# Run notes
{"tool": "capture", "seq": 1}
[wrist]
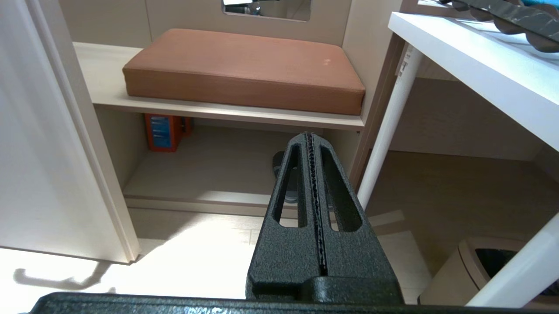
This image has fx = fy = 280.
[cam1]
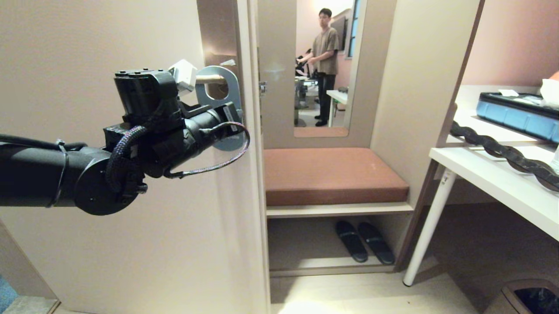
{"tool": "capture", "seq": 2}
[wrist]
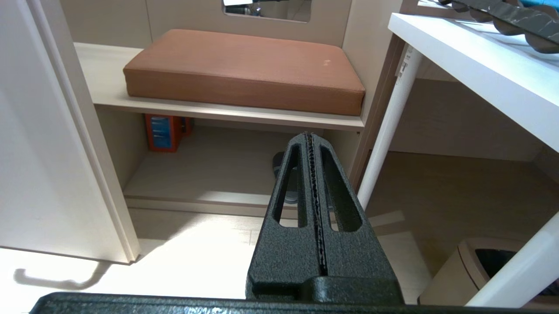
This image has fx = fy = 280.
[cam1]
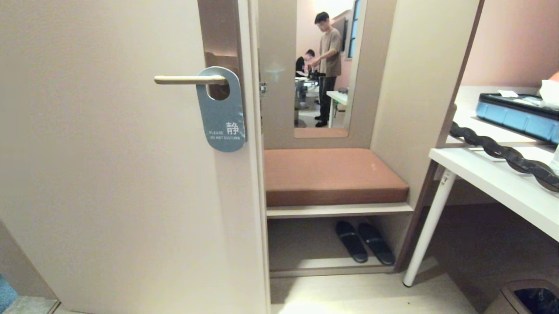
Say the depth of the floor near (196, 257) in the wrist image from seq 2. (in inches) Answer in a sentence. It's roughly 35.5 inches from the lens.
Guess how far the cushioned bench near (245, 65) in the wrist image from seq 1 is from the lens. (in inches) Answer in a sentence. It's roughly 32.8 inches from the lens.
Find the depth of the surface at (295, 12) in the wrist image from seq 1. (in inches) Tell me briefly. About 42.6 inches from the camera.
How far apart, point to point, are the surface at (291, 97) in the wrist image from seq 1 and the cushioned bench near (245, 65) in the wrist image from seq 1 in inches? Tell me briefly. Estimated: 6.9 inches.
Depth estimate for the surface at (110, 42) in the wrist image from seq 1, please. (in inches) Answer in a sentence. It's roughly 44.5 inches from the lens.
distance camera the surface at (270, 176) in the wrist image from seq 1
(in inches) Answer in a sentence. That's 44.6 inches.
